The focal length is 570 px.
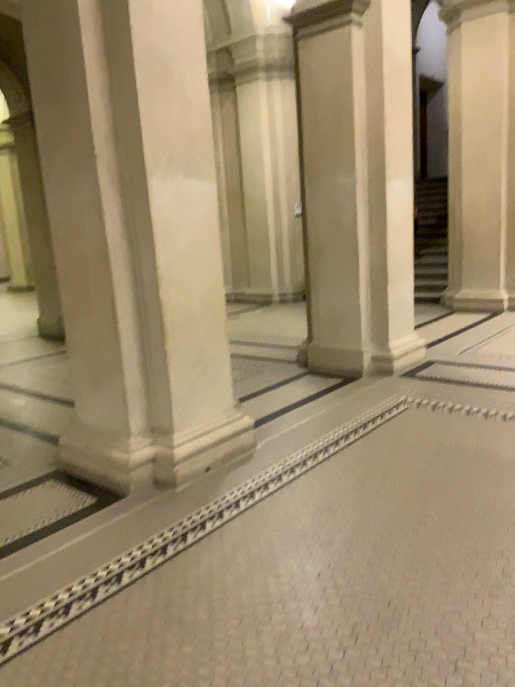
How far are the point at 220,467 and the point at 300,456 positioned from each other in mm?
517

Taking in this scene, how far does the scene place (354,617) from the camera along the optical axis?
2.11 meters

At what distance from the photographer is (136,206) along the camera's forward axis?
311cm

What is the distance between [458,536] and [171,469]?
62.0 inches

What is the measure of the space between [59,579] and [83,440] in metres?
1.11

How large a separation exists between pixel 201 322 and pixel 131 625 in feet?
5.82

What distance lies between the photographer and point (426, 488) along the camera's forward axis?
3084 mm

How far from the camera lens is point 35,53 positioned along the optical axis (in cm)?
317

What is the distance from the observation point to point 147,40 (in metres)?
3.06

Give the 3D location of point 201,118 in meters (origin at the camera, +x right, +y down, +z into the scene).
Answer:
(-0.31, -1.24, 3.25)

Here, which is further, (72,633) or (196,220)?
(196,220)

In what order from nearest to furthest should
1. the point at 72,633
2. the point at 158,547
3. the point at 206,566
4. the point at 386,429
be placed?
the point at 72,633
the point at 206,566
the point at 158,547
the point at 386,429

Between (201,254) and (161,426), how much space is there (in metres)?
1.05

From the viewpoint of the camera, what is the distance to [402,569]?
2.38m

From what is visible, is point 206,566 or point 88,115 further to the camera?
point 88,115

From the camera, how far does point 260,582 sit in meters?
2.36

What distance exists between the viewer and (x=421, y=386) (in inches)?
194

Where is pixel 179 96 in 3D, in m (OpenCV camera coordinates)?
(-0.43, -1.34, 3.17)

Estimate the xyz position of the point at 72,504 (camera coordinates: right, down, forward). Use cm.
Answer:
(-104, 95, 321)

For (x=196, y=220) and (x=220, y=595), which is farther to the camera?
(x=196, y=220)

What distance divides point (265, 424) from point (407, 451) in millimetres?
1100

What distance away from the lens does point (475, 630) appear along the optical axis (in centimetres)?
200

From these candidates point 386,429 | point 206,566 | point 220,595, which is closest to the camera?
point 220,595
